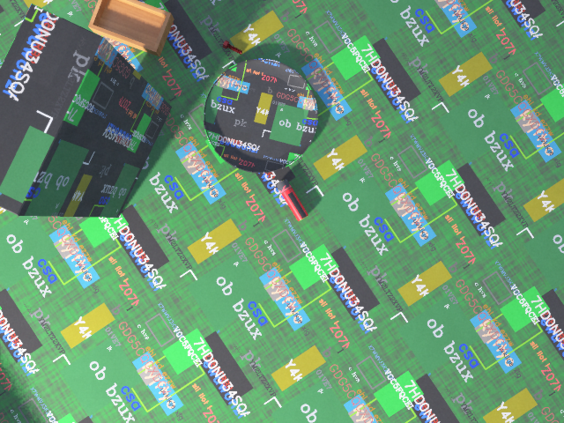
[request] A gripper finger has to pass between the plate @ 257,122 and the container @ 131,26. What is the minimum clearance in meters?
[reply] 0.07
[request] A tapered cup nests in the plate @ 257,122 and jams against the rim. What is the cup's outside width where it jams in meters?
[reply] 0.13
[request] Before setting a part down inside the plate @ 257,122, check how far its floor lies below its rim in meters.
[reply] 0.01
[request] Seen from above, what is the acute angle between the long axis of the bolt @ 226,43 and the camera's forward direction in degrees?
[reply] 60
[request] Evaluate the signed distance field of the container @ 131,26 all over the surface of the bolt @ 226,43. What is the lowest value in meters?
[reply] 0.07
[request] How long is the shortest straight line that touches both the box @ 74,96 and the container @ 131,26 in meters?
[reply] 0.05
